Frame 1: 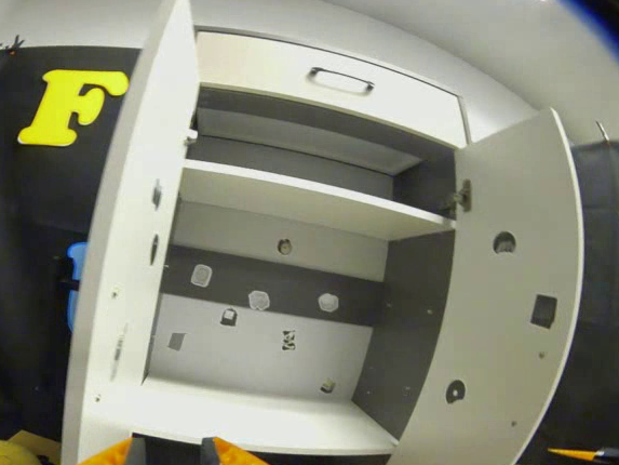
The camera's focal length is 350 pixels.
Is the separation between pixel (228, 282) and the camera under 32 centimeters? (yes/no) no
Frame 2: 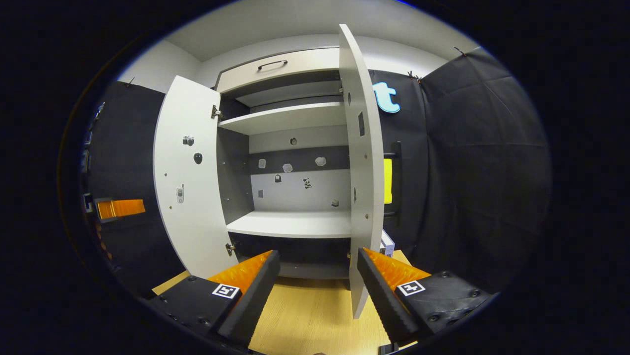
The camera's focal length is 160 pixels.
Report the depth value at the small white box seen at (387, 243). ~46.3 centimeters
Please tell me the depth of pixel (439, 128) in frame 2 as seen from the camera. ~62.5 centimeters
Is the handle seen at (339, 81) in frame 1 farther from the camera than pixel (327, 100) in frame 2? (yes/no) no
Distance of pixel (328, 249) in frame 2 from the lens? ~66.7 centimeters
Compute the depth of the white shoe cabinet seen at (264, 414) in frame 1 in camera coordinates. ~58.4 centimeters
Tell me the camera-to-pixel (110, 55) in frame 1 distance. ~81.8 centimeters
